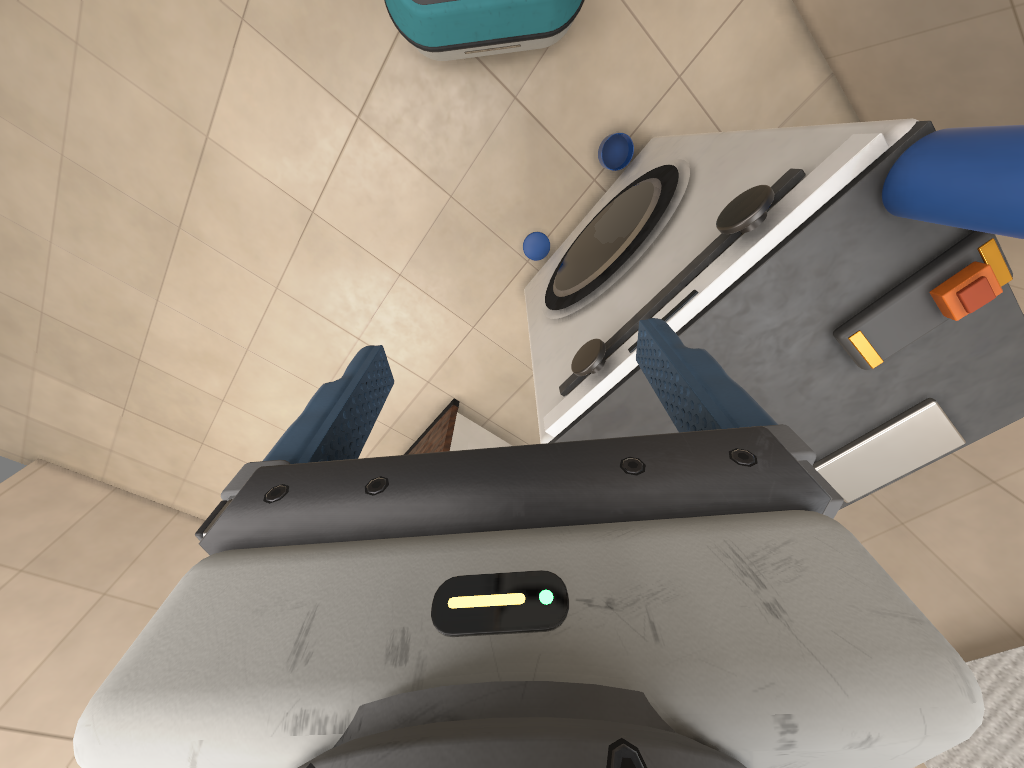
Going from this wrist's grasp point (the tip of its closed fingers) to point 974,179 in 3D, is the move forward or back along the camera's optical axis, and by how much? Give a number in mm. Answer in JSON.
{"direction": "forward", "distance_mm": 166}

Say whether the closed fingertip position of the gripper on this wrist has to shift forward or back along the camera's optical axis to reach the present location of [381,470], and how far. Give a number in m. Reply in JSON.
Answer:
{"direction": "back", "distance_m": 0.087}

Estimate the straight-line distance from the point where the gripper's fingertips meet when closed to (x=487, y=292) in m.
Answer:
1.252

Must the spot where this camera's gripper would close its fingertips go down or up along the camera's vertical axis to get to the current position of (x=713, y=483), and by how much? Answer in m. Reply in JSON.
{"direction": "down", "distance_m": 0.032}

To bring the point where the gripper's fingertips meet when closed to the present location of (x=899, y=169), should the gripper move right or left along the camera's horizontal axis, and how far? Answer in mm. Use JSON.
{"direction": "right", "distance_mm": 417}

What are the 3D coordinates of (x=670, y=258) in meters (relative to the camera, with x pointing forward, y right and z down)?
(0.632, 0.274, -0.217)

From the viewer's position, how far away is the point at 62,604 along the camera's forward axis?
156.1cm

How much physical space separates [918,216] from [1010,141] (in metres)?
0.083

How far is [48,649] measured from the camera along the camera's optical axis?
1.465m

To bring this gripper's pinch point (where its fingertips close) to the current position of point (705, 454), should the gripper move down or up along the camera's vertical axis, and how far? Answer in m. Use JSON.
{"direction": "down", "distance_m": 0.028}

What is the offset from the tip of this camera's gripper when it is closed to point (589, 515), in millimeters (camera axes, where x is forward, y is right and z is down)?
(-101, 14, 37)

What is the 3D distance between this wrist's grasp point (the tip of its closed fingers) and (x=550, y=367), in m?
0.624

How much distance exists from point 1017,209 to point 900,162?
0.129m

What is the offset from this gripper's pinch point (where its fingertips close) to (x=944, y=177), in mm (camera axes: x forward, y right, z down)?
(188, 417, -185)

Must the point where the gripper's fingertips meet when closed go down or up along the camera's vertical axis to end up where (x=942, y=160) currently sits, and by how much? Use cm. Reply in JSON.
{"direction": "up", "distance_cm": 20.3}

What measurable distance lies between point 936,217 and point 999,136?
0.228 feet

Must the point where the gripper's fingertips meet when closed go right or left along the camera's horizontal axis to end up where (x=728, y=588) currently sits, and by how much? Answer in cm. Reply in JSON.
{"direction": "right", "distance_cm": 3.0}

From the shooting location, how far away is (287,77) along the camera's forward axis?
1026 mm

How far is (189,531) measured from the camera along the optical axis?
6.571ft

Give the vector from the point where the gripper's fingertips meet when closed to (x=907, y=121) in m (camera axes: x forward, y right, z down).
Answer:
(0.235, 0.432, -0.272)
